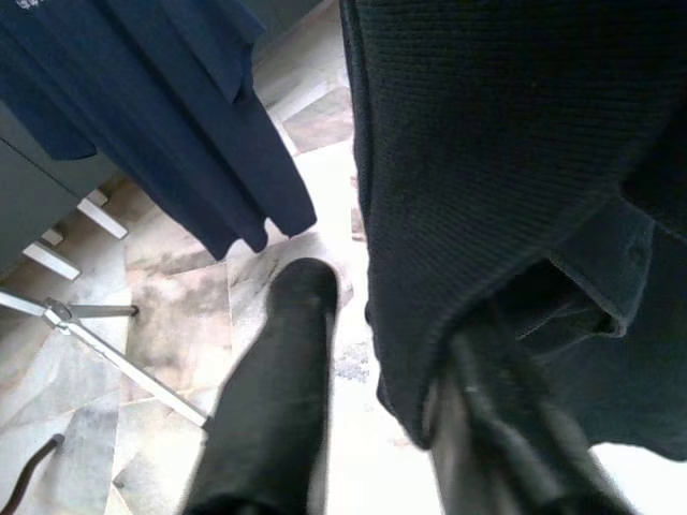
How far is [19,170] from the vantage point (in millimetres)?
972

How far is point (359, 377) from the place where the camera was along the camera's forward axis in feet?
2.587

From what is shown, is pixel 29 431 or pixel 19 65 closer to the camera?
pixel 19 65

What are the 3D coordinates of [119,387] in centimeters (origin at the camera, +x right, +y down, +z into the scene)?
(-50.8, 28.9, 97.5)

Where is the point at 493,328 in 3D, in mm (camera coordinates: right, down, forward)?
(22, 10, 63)

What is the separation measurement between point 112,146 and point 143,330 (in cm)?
52.3

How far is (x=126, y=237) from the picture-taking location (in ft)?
4.179

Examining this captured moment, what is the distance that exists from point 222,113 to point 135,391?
661 millimetres

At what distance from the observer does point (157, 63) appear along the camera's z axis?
568 millimetres

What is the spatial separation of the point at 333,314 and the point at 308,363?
15 millimetres

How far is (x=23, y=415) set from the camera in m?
1.044

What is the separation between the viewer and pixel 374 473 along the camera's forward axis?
69.3 centimetres

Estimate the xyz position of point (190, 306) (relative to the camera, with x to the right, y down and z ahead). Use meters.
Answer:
(-0.363, 0.109, 1.026)

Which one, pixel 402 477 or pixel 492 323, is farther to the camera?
pixel 402 477

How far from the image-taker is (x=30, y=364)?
114.1cm

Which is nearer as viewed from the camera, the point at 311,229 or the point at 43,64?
the point at 43,64

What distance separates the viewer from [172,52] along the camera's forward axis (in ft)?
1.827

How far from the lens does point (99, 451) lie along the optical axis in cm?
90.5

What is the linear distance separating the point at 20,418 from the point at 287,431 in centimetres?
129.4

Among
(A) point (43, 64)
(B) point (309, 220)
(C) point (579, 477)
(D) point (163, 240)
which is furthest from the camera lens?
(D) point (163, 240)

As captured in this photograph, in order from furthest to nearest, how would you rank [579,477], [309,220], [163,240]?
[163,240], [309,220], [579,477]

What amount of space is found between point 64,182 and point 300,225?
24.34 inches

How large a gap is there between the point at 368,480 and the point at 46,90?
29.99 inches
